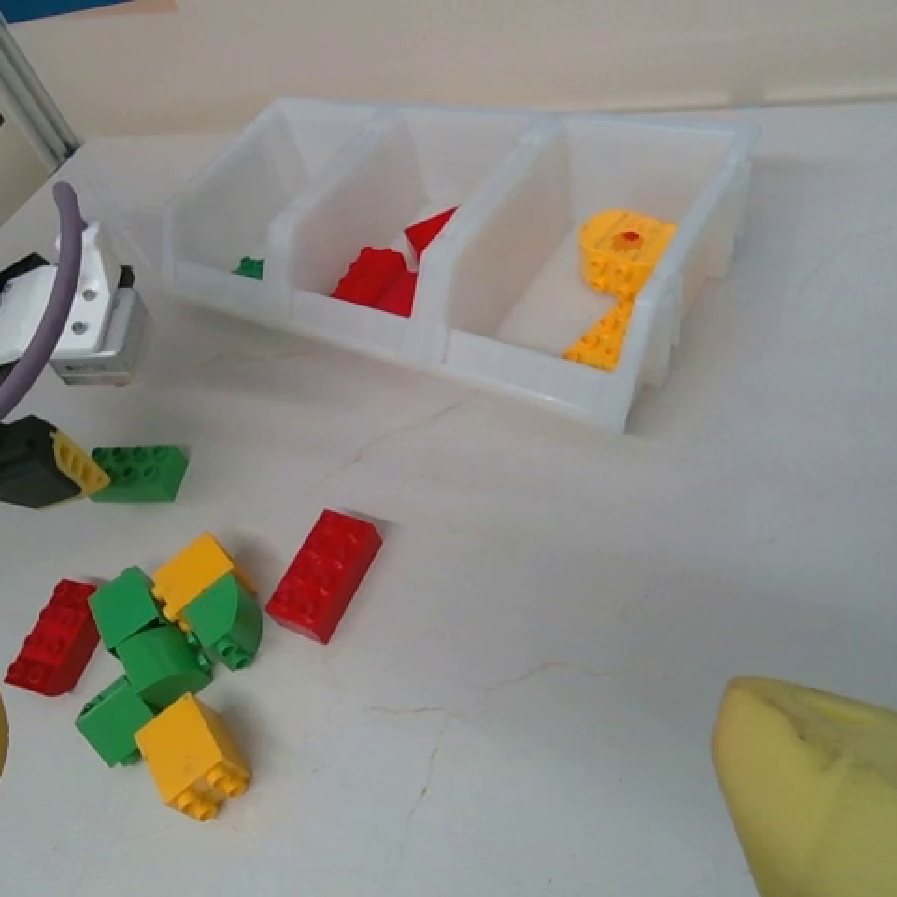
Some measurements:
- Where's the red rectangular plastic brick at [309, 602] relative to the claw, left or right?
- left
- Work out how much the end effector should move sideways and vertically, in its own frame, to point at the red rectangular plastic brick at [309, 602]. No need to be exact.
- 1 inch left; 6 inches down
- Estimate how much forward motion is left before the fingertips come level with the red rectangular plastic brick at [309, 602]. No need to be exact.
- roughly 9 inches
